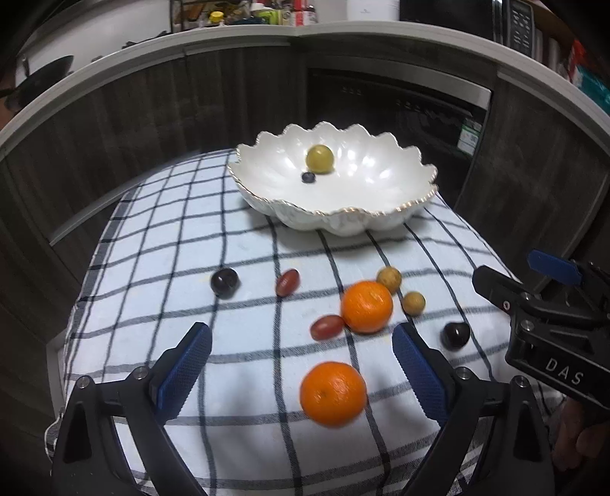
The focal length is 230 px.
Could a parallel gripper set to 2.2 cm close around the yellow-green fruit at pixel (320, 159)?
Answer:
Nope.
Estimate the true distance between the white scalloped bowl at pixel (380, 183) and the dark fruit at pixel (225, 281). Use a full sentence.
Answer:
The straight-line distance between the white scalloped bowl at pixel (380, 183) and the dark fruit at pixel (225, 281) is 29 cm.
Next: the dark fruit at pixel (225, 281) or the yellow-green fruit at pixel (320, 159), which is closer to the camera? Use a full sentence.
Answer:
Looking at the dark fruit at pixel (225, 281) and the yellow-green fruit at pixel (320, 159), the camera sits closer to the dark fruit.
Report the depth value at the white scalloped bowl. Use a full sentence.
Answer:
The distance from the camera to the white scalloped bowl is 36 cm.
